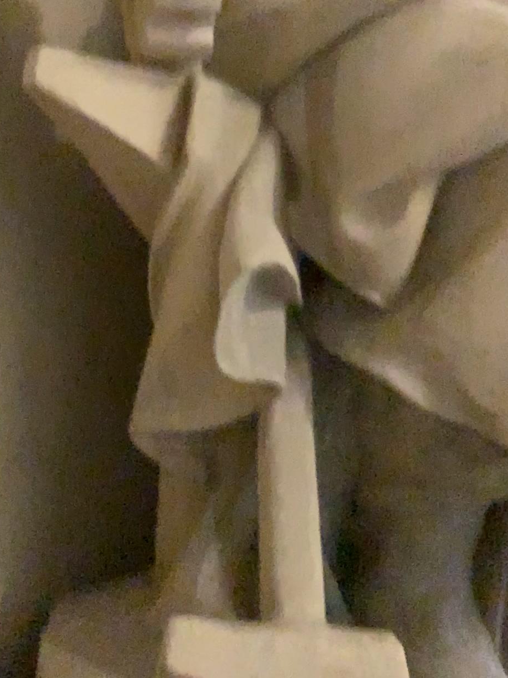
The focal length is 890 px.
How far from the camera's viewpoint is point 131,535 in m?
2.28

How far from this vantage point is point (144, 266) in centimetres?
227

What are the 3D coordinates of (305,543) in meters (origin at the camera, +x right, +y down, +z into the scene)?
(0.08, 0.31, 1.39)

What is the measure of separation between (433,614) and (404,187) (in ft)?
2.41

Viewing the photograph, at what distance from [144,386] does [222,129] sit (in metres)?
0.49

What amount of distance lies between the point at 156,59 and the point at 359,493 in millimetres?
888

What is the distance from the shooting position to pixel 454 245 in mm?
1429

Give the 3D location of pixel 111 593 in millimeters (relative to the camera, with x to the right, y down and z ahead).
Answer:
(-294, 522, 1848)

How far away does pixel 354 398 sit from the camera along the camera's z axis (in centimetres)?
168

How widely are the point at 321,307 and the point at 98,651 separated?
0.72m

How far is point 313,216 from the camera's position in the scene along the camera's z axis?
160cm

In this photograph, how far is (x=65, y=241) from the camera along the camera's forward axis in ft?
6.92

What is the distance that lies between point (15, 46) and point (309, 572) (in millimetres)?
1317

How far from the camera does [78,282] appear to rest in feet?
7.04

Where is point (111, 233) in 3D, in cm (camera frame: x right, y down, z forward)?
(-36, -27, 222)

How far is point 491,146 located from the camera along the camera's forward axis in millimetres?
1361

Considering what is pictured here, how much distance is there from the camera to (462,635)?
5.10 ft

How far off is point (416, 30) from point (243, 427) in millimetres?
758
